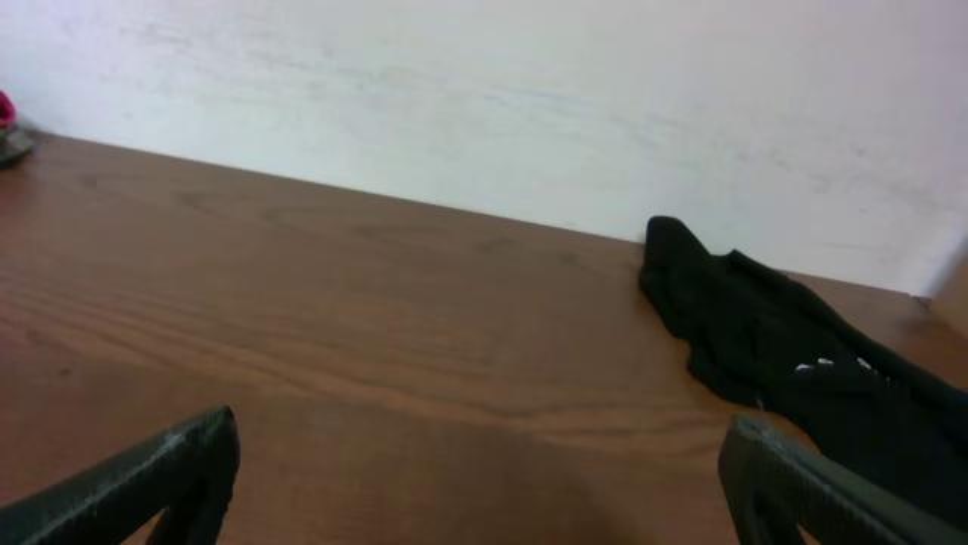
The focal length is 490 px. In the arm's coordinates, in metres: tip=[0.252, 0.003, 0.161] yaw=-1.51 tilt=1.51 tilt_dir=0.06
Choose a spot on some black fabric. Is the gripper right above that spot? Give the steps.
Black fabric: pixel (781, 356)
Where the gripper would land: below the image
Gap right in the image ≈ 0.282 m
Gap up in the image ≈ 0.278 m
Image right, in the arm's axes = (cos(yaw), sin(yaw)) = (cos(-1.51), sin(-1.51)) = (0.061, -0.998)
Image up, in the arm's axes = (-sin(yaw), cos(yaw)) = (0.998, 0.061)
Move = gap right * image right + gap up * image up = 0.282 * (0.061, -0.998) + 0.278 * (0.998, 0.061) = (0.295, -0.264) m
Target = tip + move = (0.252, 0.003) + (0.295, -0.264) = (0.547, -0.261) m
Distance to move = sqrt(0.295^2 + (-0.264)^2) = 0.396 m
Lined up (within 0.02 m)? 0.396 >= 0.02, so no
